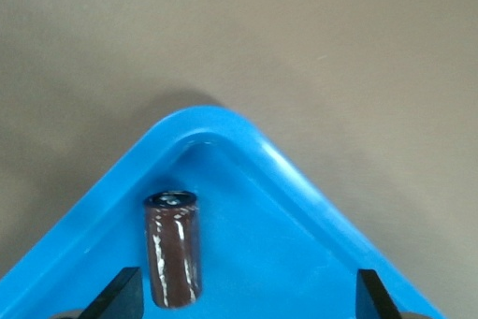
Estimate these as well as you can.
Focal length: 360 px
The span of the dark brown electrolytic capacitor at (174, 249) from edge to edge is 2.8cm.
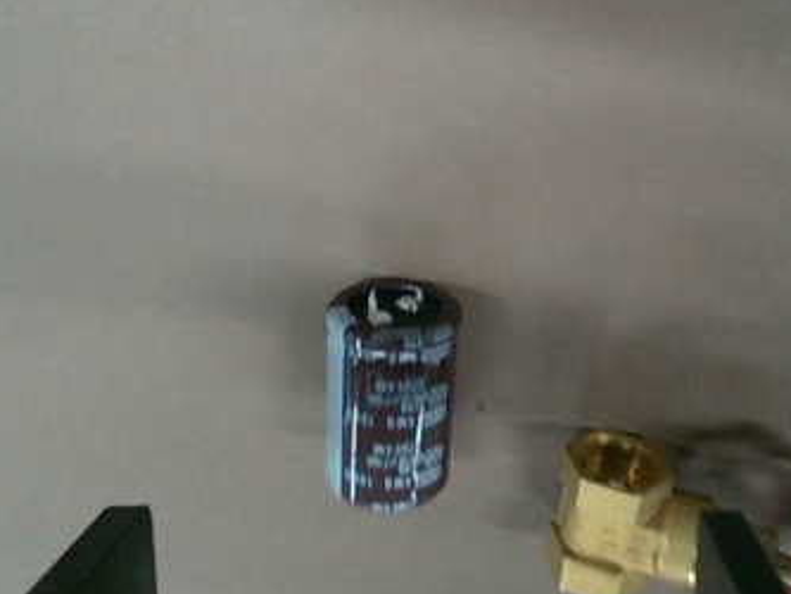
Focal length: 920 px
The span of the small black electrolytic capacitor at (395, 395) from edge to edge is 2.8cm.
